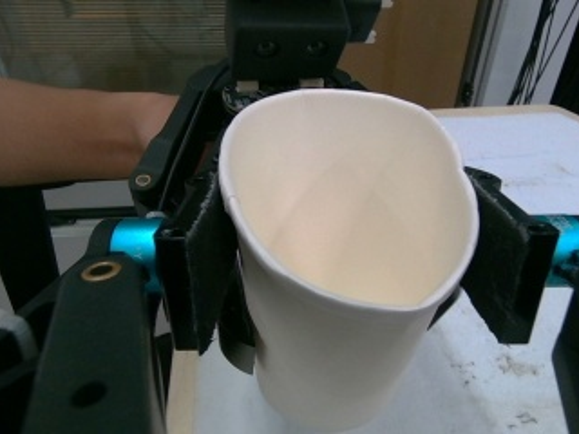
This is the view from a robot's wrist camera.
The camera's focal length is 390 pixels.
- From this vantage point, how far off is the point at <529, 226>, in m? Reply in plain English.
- The estimated depth of the point at <529, 226> from the camera is 0.076 meters.
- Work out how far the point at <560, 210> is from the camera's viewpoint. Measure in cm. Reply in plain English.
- The point at <560, 210> lies at roughly 34.7 centimeters from the camera.
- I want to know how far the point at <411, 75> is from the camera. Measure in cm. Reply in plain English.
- Relative to the camera, the point at <411, 75> sits at a depth of 180.9 centimeters.
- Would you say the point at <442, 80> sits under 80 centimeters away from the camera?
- no
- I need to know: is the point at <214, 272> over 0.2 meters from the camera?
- no
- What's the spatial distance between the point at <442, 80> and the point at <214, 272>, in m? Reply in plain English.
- Measured point to point, the point at <442, 80> and the point at <214, 272> are 2.044 meters apart.
